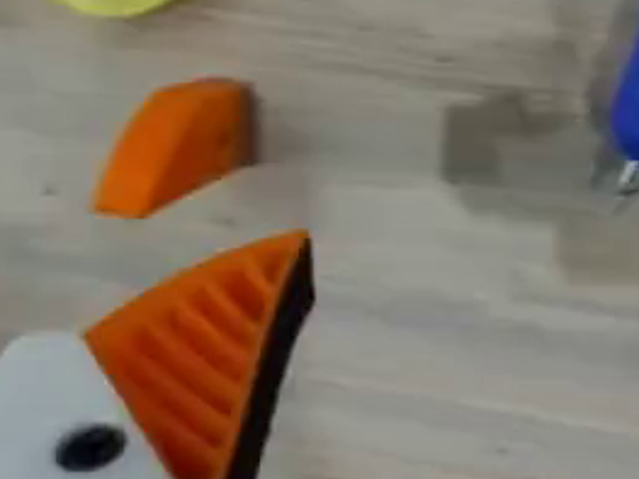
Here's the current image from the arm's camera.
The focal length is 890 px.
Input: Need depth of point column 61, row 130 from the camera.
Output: That's 43.2 centimeters.
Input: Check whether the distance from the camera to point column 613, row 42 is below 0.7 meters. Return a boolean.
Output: True
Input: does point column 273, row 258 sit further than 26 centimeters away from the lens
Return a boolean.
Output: False
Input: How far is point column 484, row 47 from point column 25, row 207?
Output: Roughly 22.9 centimeters in a straight line.
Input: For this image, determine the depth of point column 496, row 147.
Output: About 37.6 centimeters.
